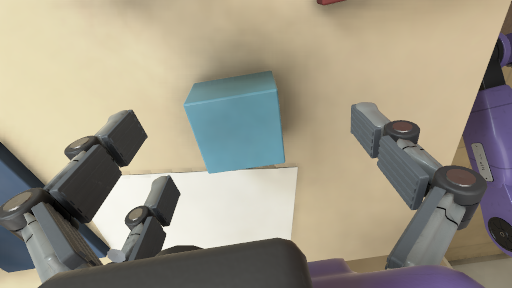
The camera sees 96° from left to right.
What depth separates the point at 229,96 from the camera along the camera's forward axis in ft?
0.63

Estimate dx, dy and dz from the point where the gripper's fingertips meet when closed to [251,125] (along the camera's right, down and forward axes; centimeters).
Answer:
(-0.1, -1.2, 5.3)

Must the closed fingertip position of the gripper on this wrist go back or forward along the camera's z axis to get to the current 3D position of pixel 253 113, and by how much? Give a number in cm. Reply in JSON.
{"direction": "forward", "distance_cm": 4.6}

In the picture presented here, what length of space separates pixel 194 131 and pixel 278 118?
0.08 metres

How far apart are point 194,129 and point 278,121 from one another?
0.246 feet

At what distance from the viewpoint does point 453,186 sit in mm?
82

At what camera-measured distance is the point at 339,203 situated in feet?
1.14

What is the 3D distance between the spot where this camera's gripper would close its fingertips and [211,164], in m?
0.09

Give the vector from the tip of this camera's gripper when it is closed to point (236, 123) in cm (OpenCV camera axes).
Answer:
(-1.4, -1.4, 5.1)

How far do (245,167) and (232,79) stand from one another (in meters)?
0.09

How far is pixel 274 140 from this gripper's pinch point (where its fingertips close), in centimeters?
6.6

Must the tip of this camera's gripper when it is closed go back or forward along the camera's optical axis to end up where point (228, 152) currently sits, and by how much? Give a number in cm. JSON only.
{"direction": "forward", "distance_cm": 6.9}

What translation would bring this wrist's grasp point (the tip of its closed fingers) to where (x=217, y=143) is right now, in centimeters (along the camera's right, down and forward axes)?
(-3.3, 0.4, 6.3)

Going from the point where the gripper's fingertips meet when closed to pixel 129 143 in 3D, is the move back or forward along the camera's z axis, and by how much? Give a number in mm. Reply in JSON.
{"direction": "back", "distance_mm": 25}

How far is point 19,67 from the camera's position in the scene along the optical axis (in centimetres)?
21.9

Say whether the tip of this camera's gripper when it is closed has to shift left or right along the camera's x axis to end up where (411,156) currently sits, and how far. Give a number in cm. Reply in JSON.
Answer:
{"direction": "right", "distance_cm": 6.9}

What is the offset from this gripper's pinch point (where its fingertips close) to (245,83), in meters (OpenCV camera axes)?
(-0.007, -0.050, 0.056)

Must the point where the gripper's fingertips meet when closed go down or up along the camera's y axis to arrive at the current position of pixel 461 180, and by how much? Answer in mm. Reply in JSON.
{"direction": "down", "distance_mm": 17}

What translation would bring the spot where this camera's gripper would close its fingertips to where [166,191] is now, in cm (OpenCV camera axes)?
(-5.8, 3.6, 0.4)

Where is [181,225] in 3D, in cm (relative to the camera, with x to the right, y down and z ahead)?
(-11.5, 12.6, 35.9)
